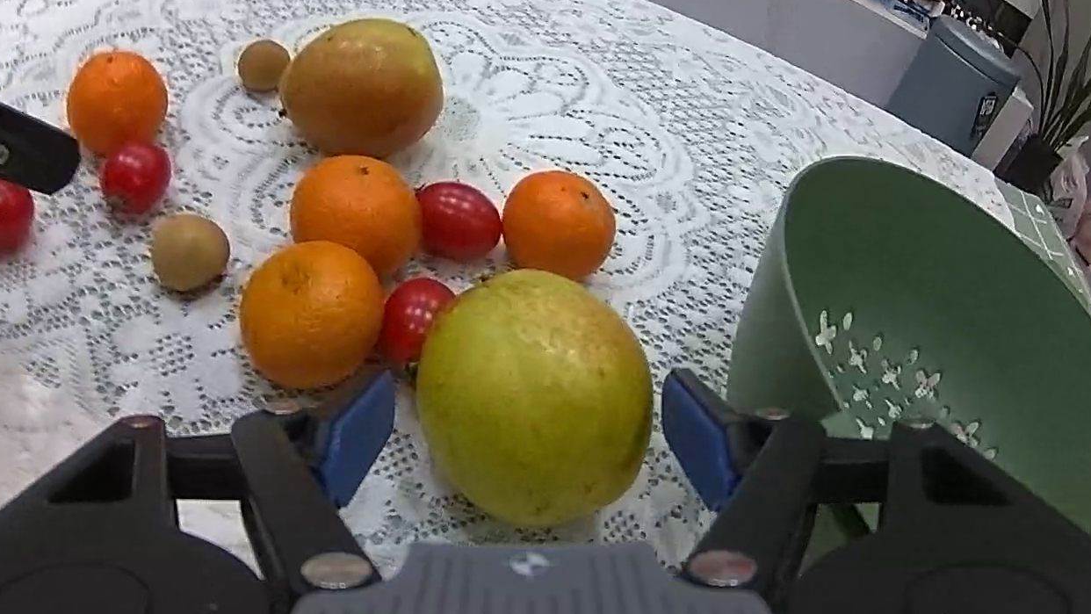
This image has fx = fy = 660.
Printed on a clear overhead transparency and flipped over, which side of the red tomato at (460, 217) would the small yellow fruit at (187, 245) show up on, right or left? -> right
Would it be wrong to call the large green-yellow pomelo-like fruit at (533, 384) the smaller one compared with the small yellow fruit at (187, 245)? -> yes
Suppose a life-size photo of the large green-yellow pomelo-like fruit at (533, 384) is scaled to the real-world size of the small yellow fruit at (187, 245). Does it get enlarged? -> no
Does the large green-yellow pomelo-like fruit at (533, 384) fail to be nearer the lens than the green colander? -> no
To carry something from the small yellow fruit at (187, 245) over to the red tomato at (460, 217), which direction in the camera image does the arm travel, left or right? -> right
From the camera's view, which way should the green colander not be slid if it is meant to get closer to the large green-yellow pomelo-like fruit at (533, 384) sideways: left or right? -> right
